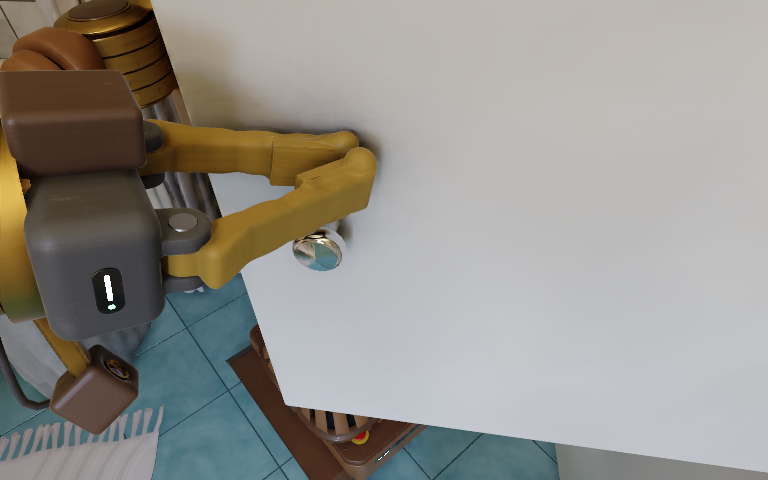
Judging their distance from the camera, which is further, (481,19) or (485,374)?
(485,374)

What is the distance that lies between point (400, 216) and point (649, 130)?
0.12 metres

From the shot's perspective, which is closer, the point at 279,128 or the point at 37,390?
the point at 279,128

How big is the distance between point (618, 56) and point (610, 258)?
11.9 cm

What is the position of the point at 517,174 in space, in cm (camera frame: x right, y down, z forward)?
(6.5, -3.2, 24.3)

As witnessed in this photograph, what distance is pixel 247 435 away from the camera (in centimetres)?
148.0

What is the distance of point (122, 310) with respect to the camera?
0.16 m

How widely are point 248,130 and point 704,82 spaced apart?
20.0cm

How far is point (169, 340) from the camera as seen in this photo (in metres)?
1.70

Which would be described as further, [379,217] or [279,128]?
[379,217]

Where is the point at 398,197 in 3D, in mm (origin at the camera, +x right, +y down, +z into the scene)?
(8, -22, 265)

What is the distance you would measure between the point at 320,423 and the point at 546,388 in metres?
0.99

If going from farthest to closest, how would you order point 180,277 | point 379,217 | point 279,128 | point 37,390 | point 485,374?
point 37,390 > point 485,374 > point 379,217 > point 279,128 > point 180,277

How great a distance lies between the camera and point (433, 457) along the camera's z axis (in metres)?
1.43

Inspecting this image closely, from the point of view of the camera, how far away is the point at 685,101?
0.20 metres

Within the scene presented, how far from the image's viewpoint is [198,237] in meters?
0.16

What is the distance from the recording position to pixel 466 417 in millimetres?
441

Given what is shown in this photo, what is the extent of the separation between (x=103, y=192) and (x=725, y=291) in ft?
1.01

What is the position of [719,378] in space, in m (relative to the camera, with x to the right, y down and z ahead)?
(0.229, 0.095, 0.342)

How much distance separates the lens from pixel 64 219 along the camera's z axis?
0.14 meters

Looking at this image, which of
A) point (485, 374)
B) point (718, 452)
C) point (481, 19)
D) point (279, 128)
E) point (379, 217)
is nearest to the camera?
point (481, 19)

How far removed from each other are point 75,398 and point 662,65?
26.3cm

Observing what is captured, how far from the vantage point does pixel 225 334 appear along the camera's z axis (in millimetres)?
1719
